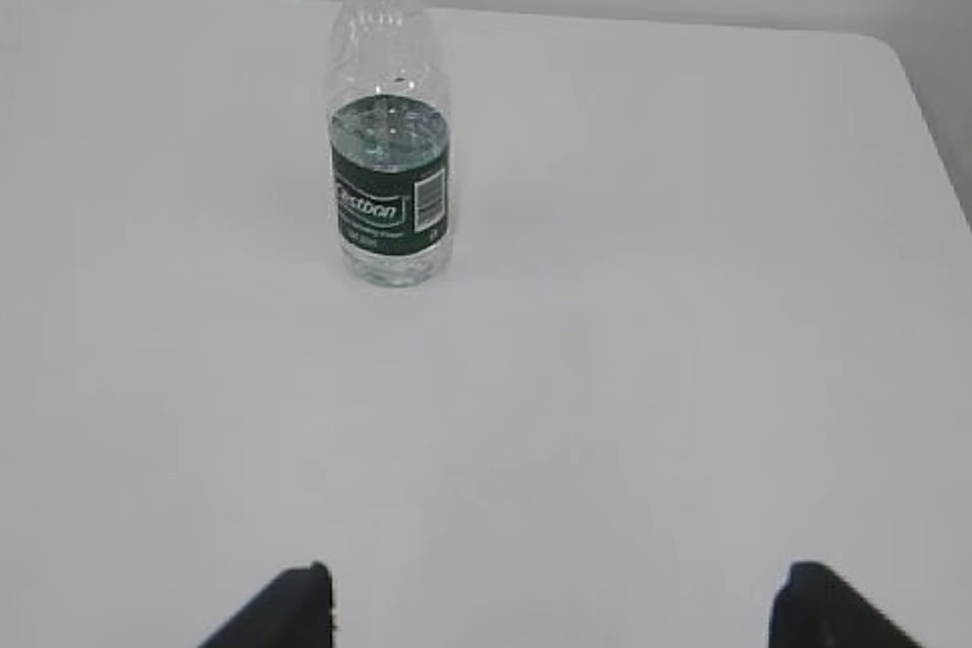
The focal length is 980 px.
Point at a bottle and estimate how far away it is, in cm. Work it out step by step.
Pixel: (391, 135)
Edges: (326, 116), (449, 114)
Apparent span = sqrt((449 - 326)**2 + (116 - 114)**2) = 123 px
Actual span ~ 5.5 cm
Distance from the camera = focal length * actual span / apparent span = 980 * 5.5 / 123 = 43.8 cm
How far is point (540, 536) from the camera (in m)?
0.427
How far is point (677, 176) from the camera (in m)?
0.600
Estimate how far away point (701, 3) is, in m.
0.721
